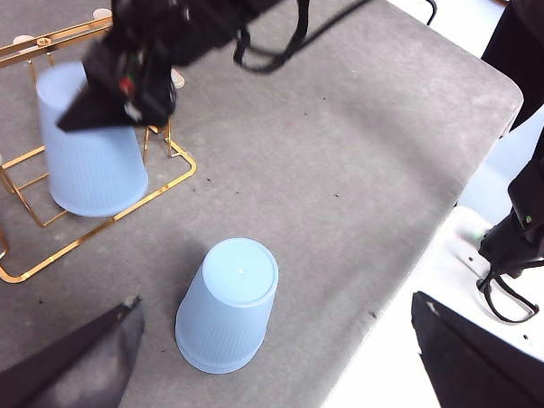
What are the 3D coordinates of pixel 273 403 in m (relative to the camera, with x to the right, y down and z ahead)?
(0.001, 0.182, 0.373)

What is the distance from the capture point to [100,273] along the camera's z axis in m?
0.406

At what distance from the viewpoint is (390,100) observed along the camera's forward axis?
2.225 ft

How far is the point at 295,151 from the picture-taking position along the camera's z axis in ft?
1.846

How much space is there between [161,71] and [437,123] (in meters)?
0.518

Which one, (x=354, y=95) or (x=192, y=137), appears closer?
(x=192, y=137)

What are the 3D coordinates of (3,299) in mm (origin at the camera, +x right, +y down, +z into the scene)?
(-241, 86, 373)

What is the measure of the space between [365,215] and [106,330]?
455 millimetres

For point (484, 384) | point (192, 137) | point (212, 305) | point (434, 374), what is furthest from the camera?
point (192, 137)

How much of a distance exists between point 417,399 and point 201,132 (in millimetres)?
397

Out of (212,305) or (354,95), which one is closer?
(212,305)

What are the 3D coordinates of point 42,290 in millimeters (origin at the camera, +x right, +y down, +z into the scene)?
(-213, 81, 386)

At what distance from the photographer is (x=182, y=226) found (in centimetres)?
45.7

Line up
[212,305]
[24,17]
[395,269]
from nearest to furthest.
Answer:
[212,305]
[395,269]
[24,17]

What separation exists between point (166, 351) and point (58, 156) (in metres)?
0.193

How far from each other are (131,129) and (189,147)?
18.3cm

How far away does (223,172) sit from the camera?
514 millimetres

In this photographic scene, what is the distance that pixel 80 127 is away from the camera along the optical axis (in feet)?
1.001

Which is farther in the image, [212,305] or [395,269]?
[395,269]

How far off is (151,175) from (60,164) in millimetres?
157

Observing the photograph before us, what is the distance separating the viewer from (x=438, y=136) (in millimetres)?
653

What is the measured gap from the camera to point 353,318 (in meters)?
0.438

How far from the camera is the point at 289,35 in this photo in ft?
2.358
